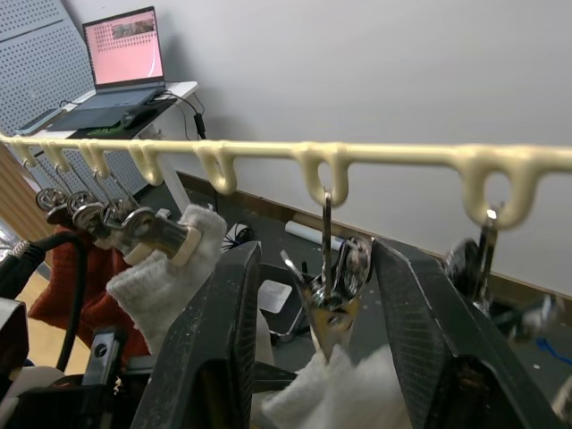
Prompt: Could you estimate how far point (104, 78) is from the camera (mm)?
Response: 1209

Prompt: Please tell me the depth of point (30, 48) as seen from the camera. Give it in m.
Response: 1.223

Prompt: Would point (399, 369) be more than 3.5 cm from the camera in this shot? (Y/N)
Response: Y

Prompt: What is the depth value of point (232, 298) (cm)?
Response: 7.0

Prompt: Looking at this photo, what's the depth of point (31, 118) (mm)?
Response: 1273

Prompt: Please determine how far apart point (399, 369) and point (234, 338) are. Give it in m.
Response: 0.041

